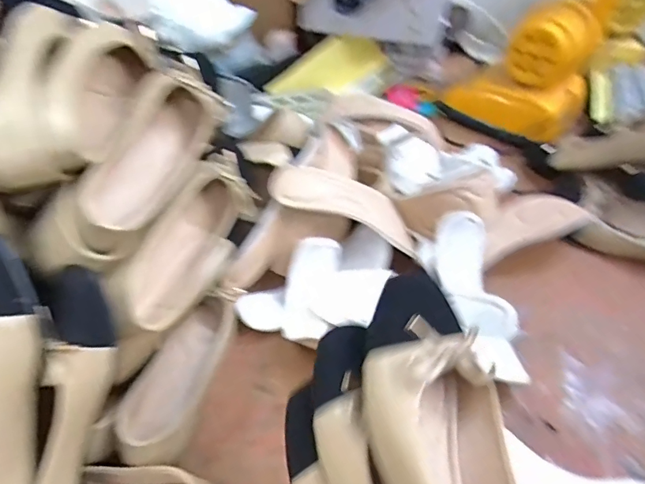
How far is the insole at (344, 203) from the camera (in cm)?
55.0
